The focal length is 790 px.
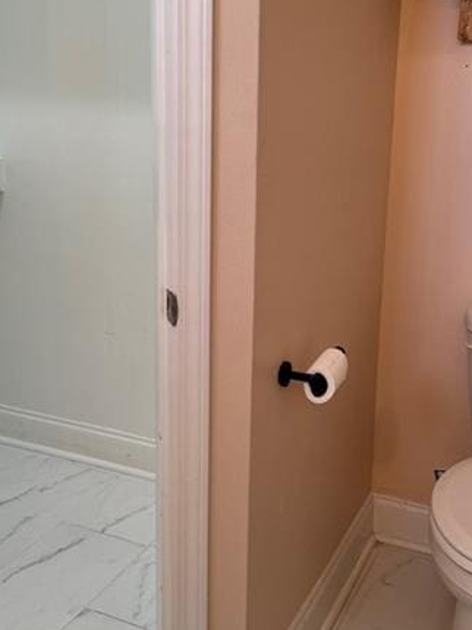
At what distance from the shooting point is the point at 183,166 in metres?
1.21

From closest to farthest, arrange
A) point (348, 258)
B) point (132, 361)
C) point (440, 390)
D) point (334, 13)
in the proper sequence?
1. point (334, 13)
2. point (348, 258)
3. point (440, 390)
4. point (132, 361)

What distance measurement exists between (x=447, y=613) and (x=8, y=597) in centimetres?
111

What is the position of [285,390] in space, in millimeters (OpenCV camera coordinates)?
(91, 139, 1467)

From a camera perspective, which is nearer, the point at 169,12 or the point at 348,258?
the point at 169,12

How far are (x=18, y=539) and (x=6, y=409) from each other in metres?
0.62

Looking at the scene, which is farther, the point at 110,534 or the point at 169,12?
the point at 110,534

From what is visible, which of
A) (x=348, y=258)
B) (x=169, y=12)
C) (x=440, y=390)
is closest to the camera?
(x=169, y=12)

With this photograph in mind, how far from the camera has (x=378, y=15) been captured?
1.71 meters

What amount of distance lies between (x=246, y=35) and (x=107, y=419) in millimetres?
1740

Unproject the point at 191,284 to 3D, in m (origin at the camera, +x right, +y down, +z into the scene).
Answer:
(-0.07, -0.05, 1.26)

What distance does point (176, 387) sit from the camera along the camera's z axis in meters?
1.32

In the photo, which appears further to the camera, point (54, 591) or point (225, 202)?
point (54, 591)

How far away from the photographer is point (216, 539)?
4.66 ft

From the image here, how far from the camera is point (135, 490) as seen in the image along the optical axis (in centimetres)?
255

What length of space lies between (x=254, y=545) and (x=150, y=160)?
1.28 m

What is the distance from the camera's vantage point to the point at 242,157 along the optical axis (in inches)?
47.4

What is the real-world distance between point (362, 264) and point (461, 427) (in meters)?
0.57

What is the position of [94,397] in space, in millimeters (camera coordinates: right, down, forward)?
(-470, 273, 2642)

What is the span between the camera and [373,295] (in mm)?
2018

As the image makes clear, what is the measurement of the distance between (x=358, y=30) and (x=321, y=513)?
1.08m

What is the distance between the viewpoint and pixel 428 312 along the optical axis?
2073 mm

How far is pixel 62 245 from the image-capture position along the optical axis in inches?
99.7
